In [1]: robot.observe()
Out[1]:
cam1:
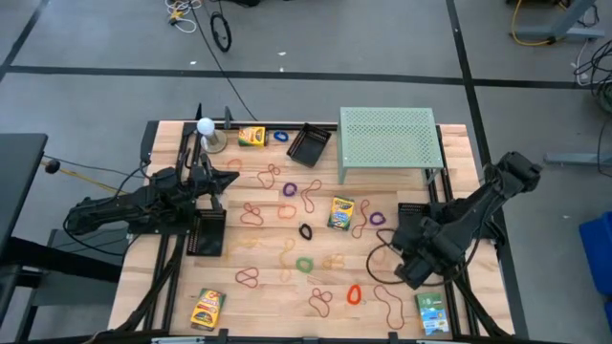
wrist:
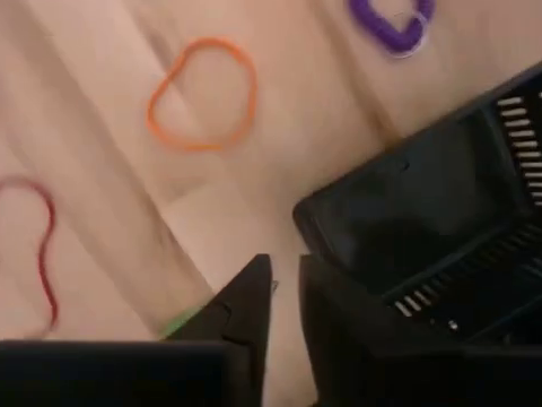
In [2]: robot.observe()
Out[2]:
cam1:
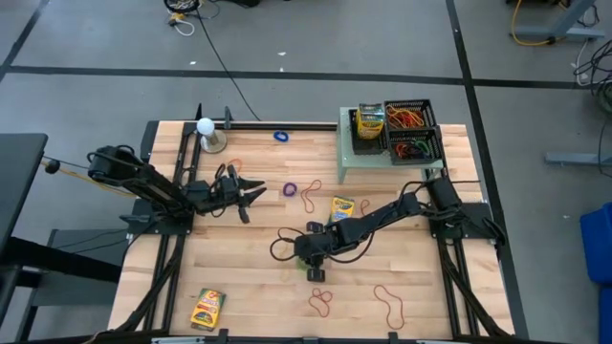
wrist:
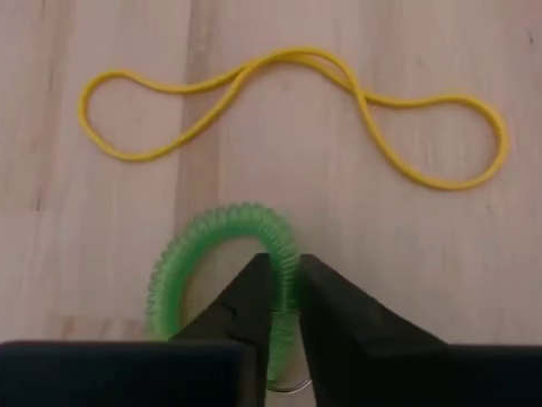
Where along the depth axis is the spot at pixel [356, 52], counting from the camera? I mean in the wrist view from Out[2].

Roughly 12.3cm from the viewpoint.

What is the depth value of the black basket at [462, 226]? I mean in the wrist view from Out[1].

Around 23.3cm.

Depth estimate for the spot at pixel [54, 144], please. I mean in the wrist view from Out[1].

I'd estimate 19.1cm.

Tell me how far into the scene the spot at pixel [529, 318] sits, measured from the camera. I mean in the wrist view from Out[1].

The camera is 21.2cm from the spot at pixel [529, 318].

